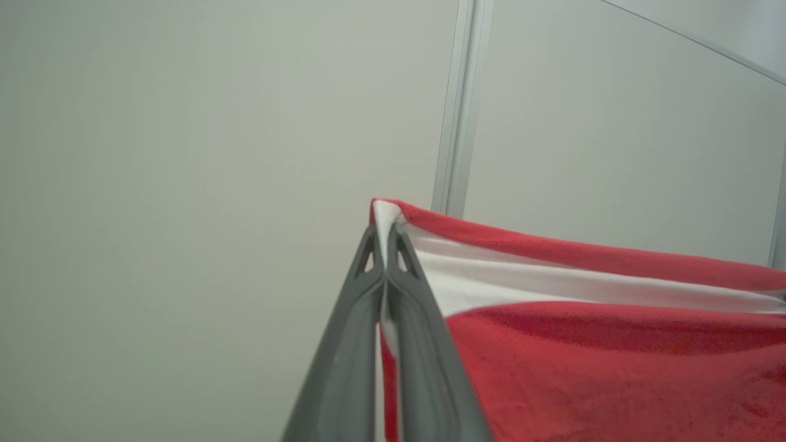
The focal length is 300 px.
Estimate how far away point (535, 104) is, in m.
0.596
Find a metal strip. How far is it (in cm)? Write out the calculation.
Pixel: (473, 17)
Edge pixels: (445, 104), (477, 108)
Span in the image = sqrt((477 - 445)^2 + (108 - 104)^2) = 32 px
True span ≈ 6.2 cm
Distance = focal length * true span / span in the image = 300 * 6.2 / 32 = 58.1 cm
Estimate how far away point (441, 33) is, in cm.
53.3
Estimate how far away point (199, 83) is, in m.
0.427
